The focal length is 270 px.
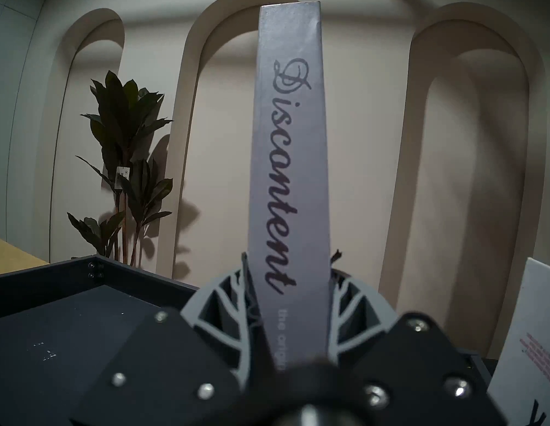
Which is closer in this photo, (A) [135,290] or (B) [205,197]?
(A) [135,290]

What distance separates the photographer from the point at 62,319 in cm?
36.7

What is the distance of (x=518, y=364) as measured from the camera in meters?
0.118

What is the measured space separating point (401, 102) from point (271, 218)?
1.402 meters

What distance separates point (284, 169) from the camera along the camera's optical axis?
0.399 feet

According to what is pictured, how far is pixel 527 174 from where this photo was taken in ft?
4.035

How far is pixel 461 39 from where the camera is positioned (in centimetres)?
128.5

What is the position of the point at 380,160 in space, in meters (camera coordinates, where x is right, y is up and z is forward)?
(0.527, 0.262, 1.286)

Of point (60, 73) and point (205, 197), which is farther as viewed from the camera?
point (60, 73)

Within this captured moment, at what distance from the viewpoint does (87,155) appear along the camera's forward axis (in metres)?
1.925

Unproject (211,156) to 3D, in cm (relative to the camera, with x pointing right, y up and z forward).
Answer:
(-41.6, 36.0, 170.5)

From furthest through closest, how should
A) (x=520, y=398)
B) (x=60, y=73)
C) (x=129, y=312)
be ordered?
(x=60, y=73) → (x=129, y=312) → (x=520, y=398)

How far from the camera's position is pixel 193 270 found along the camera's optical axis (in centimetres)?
179.9

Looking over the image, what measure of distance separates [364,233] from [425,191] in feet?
1.510

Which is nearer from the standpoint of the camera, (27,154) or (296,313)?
(296,313)

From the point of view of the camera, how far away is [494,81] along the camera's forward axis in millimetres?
1264

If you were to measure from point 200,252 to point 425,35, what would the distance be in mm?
1949

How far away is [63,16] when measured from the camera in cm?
171.1

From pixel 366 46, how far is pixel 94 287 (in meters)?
1.508

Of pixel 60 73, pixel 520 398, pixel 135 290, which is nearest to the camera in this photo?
pixel 520 398

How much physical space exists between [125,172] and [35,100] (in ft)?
4.412

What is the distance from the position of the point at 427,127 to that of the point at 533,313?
61.19 inches

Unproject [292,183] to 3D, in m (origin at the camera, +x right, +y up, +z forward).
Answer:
(0.008, 0.013, 0.120)
